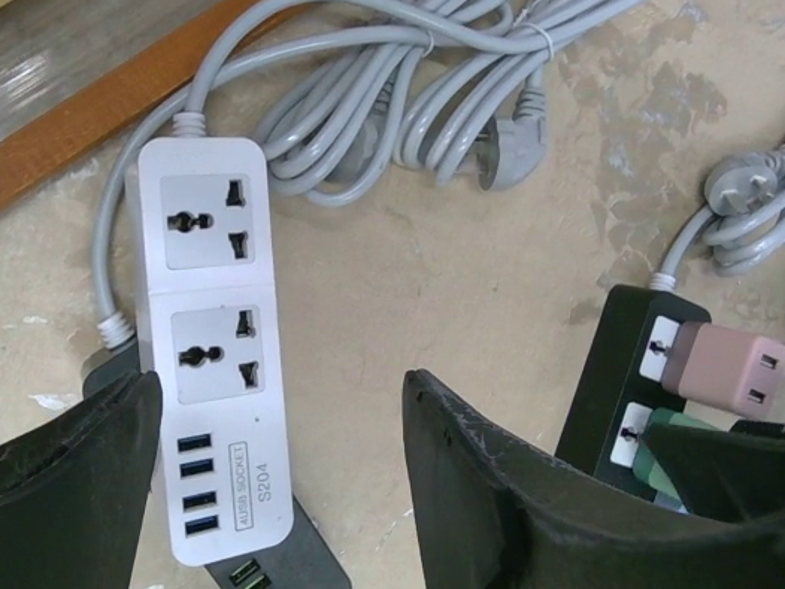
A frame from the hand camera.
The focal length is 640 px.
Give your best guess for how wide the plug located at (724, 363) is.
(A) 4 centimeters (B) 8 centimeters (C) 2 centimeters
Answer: A
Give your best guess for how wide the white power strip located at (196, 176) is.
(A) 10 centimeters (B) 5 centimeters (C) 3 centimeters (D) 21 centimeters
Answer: B
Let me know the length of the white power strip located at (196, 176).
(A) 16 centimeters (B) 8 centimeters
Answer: A
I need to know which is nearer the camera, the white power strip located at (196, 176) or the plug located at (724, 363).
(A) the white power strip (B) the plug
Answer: A
